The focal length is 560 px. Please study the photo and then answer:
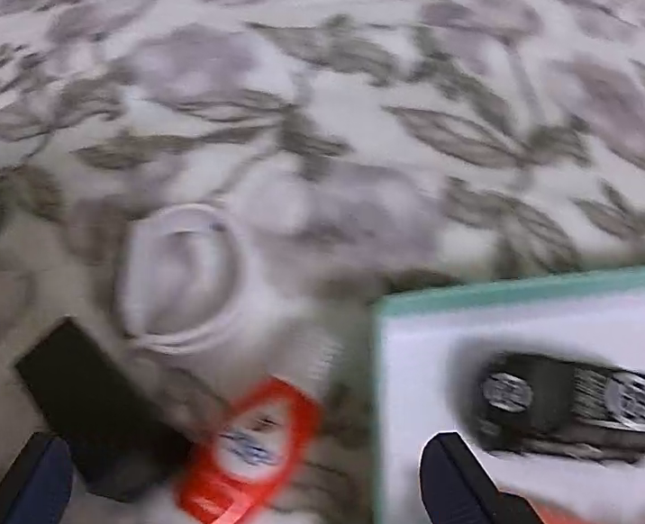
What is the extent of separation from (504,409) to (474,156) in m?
0.112

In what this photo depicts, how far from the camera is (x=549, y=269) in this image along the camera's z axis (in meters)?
0.209

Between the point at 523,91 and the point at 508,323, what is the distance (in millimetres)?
123

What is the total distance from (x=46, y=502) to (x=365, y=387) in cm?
11.9

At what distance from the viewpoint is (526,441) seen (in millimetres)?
162

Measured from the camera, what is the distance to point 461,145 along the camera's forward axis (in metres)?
0.233

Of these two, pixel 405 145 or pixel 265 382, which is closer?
pixel 265 382

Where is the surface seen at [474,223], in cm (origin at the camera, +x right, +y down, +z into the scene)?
(6.0, -1.5, 21.3)

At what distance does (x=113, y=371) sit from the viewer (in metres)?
0.149

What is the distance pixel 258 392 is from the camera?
0.170m

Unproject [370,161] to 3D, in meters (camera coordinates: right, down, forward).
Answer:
(0.020, -0.041, 0.227)

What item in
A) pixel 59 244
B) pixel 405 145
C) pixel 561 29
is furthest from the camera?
pixel 561 29

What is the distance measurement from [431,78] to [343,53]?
4.3cm

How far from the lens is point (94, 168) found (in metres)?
0.222

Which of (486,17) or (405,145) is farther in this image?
(486,17)

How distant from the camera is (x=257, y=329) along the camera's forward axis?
0.195m

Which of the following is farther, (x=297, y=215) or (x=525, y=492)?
(x=297, y=215)

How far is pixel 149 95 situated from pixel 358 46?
0.331 feet

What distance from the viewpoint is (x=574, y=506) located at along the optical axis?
0.542 ft

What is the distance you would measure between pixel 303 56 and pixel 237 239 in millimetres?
105

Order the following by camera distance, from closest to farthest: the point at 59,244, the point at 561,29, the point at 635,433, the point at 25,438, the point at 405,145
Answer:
1. the point at 635,433
2. the point at 25,438
3. the point at 59,244
4. the point at 405,145
5. the point at 561,29

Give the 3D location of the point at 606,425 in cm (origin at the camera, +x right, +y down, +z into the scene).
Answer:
(9.1, 4.9, 15.2)

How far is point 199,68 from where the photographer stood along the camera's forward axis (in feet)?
0.793
